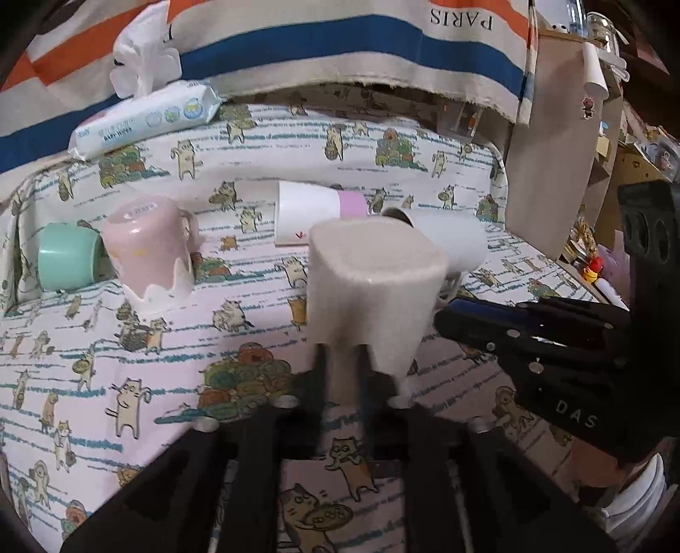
Estimate depth: the cat-print cloth at (128, 360). I need it in millimetres. Reply in plain English. -> Around 158 mm.
Which one's nearer, the pink cup at (148, 251) or the white handled mug at (450, 243)? Reply in plain English. -> The pink cup is in front.
Depth reading at the wipes pack at (145, 118)? I need it in millimetres. Reply in plain English. -> The camera is 193 mm from the wipes pack at (145, 118).
Figure out the depth difference between point (160, 339) and the closer beige cup at (374, 289)
I need it in millimetres. Reply in plain English. -> Roughly 77 mm.
